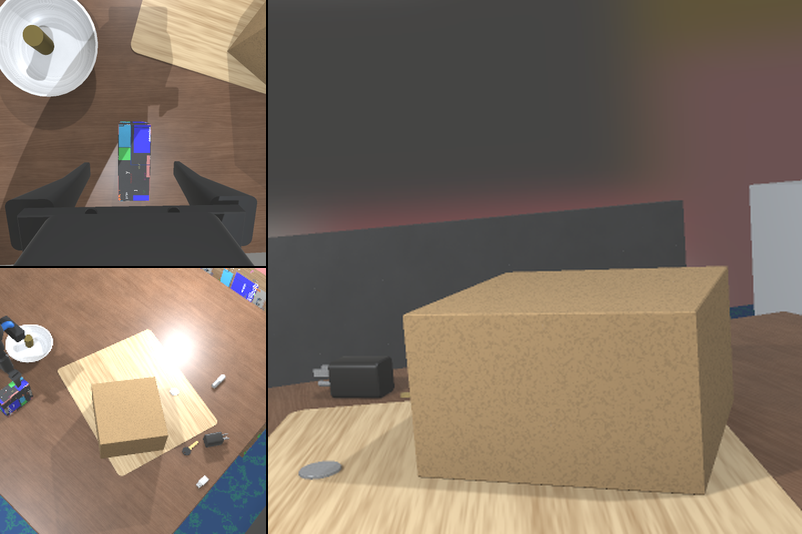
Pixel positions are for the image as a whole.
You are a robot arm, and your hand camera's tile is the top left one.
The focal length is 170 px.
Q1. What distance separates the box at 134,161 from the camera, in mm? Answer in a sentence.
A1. It's roughly 186 mm from the lens.

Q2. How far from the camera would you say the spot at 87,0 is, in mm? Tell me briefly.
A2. Close to 239 mm.

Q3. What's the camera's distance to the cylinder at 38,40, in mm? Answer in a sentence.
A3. That's 209 mm.

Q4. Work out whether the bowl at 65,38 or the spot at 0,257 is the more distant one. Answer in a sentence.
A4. The spot at 0,257 is the farther one.

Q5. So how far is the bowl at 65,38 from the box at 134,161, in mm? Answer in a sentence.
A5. It comes to 201 mm.

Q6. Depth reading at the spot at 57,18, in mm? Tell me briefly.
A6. About 233 mm.

